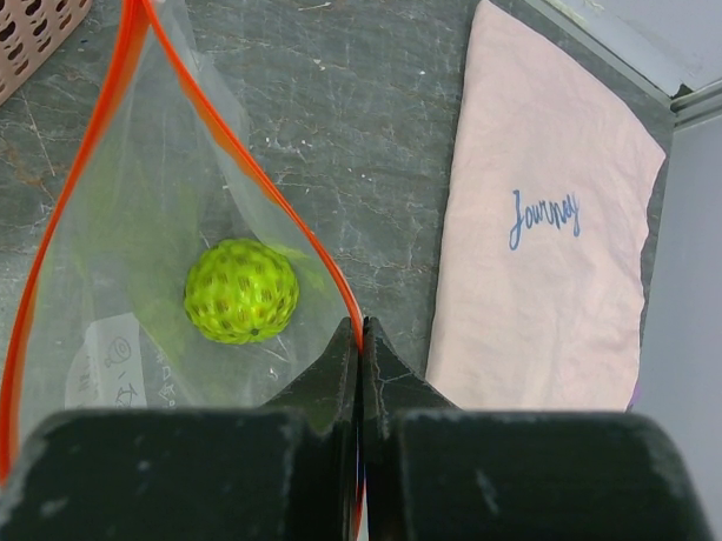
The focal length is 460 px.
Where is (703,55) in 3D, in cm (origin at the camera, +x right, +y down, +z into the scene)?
(44.0, -27.6, 57.9)

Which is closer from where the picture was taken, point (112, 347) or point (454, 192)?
point (112, 347)

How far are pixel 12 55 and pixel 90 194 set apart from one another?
10.7 cm

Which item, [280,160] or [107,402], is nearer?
[107,402]

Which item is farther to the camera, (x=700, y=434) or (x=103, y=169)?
(x=700, y=434)

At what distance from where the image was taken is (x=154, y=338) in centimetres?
36.1

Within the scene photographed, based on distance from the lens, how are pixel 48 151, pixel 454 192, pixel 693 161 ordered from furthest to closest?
pixel 693 161 > pixel 454 192 > pixel 48 151

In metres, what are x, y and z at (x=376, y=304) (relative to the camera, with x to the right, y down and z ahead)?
(0.014, 0.030, 0.409)

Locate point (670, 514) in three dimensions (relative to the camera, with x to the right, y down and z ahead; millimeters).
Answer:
(20, 16, 30)

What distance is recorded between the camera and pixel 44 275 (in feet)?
1.088

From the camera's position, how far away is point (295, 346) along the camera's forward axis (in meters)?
0.390

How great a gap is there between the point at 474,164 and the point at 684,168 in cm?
37.3

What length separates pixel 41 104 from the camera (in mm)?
324

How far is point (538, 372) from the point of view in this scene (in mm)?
439

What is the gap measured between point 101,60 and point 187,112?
72 millimetres

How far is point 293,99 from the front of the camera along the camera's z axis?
0.399 meters

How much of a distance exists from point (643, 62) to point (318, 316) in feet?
1.828

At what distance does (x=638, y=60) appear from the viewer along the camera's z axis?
596 mm

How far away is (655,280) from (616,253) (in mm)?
121

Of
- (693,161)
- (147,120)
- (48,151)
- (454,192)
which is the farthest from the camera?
(693,161)

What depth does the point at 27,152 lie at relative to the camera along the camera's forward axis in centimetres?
31.8

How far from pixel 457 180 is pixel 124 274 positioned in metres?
0.301

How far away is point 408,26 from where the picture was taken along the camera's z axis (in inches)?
17.95
